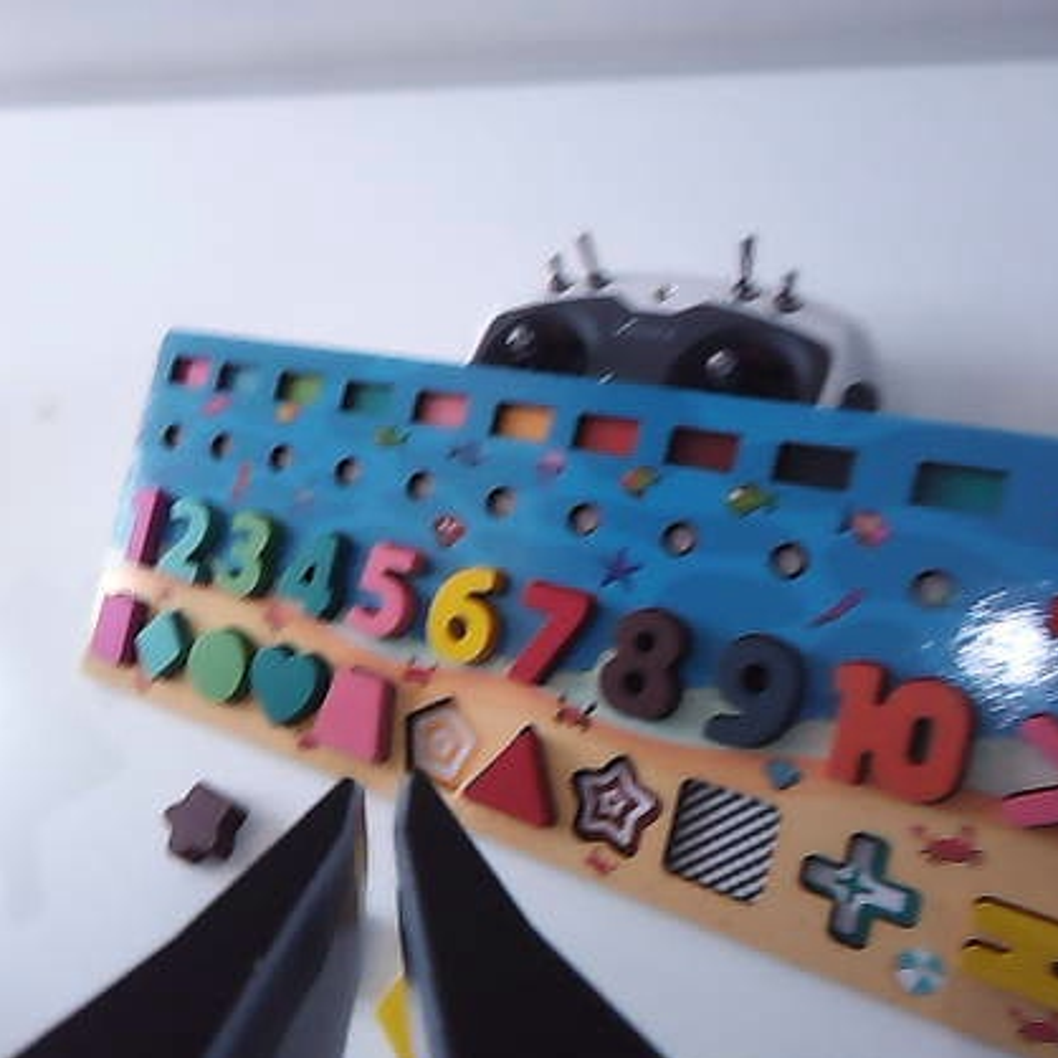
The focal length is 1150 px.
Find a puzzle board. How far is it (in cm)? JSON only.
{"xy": [854, 689], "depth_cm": 35.2}
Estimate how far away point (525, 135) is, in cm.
63.6
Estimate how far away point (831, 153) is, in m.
0.55
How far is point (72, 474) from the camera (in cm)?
62.8
